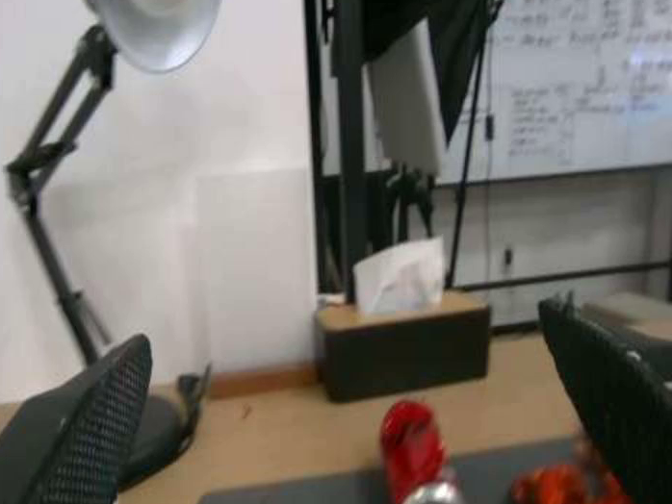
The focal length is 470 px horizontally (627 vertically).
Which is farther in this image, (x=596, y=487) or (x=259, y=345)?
(x=259, y=345)

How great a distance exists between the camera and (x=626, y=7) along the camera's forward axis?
265.1cm

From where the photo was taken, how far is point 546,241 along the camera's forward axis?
9.832 ft

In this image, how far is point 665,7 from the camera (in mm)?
2698

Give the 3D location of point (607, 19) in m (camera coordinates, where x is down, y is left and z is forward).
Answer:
(-0.918, -1.428, 2.638)

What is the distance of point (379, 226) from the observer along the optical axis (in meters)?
2.466

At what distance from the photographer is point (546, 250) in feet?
9.868

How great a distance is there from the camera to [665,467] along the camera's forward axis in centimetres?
8.1

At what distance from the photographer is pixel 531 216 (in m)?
2.948

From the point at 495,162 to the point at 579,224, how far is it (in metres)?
0.794

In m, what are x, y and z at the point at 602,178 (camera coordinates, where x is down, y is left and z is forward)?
(-0.331, -1.619, 3.000)

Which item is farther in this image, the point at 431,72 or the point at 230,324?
the point at 431,72

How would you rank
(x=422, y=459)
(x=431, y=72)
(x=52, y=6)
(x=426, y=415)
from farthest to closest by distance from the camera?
(x=431, y=72)
(x=52, y=6)
(x=426, y=415)
(x=422, y=459)

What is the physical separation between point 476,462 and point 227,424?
292mm

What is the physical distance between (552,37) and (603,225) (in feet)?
3.320

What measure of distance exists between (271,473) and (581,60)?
2.730 meters

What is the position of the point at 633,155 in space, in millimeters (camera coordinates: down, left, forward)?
(-406, -1680, 2803)

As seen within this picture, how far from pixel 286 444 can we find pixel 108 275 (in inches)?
12.54

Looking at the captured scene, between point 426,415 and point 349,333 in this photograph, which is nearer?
point 426,415

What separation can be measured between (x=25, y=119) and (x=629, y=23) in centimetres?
296.5

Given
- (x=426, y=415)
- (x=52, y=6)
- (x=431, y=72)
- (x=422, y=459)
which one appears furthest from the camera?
(x=431, y=72)

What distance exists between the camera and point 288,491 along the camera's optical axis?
45.1 centimetres

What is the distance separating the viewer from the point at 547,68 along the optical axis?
2.609m
